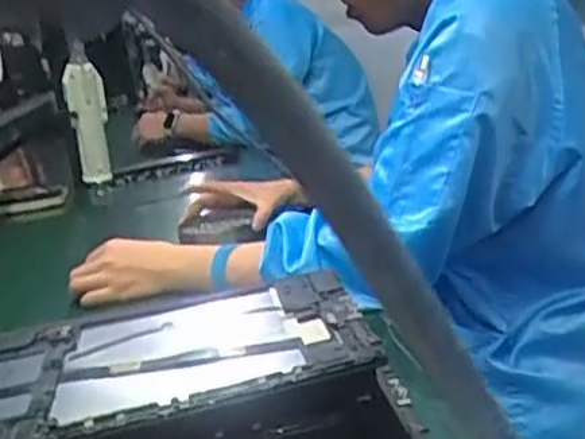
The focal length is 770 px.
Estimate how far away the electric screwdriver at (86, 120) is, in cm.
94.5
